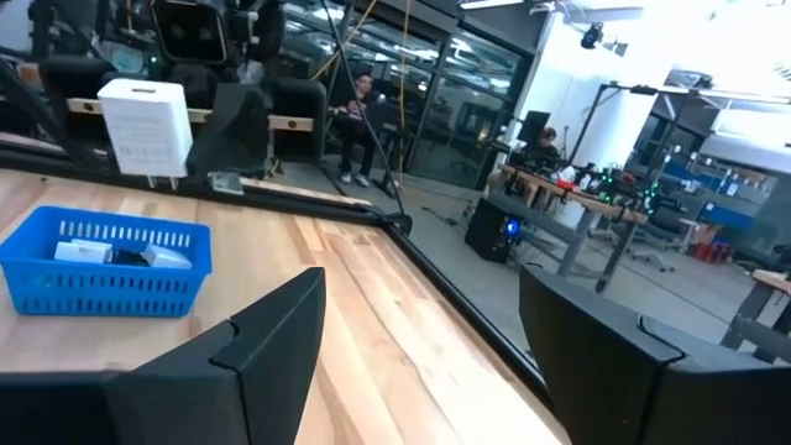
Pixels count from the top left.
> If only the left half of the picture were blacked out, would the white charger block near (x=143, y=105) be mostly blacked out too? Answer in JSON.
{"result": "yes"}
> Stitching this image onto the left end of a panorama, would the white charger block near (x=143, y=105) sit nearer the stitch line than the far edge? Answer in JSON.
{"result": "no"}
